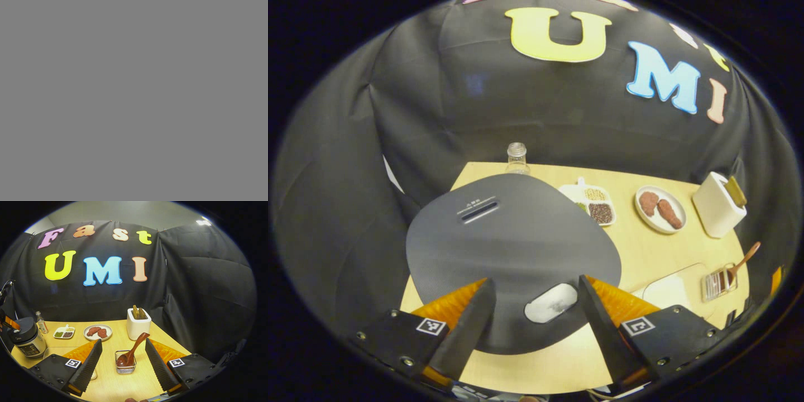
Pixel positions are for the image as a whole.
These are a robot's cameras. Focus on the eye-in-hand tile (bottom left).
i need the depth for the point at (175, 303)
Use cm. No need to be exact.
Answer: 90 cm
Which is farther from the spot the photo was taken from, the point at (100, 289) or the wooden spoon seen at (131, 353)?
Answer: The point at (100, 289)
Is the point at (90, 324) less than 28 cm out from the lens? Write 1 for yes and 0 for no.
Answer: 0
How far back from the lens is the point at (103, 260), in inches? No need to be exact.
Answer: 28 in
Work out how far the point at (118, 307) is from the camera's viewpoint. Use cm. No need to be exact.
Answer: 86 cm
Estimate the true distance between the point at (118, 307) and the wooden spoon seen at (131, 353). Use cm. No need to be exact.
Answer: 62 cm
